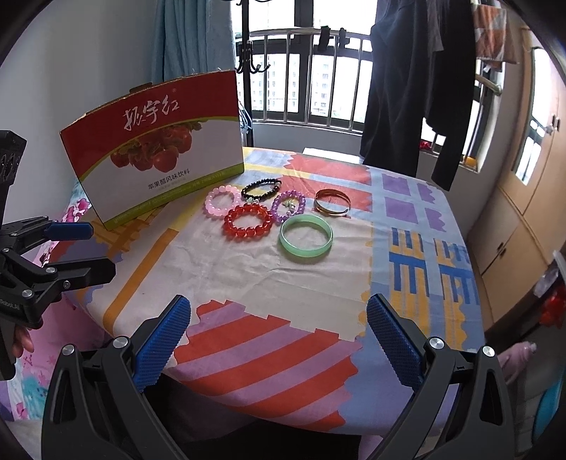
pixel 156,175 depth value: 32.5 cm
lens-to-pixel 265,130 distance: 120.0 cm
pixel 399,403 z distance from camera: 14.2 cm
camera range to pixel 397,281: 25.1 cm
pixel 449,235 to pixel 265,130 dist: 114.1 cm
pixel 149,107 range from camera: 24.8 cm
pixel 449,235 z-depth: 31.2 cm
pixel 102,245 camera range: 29.0 cm
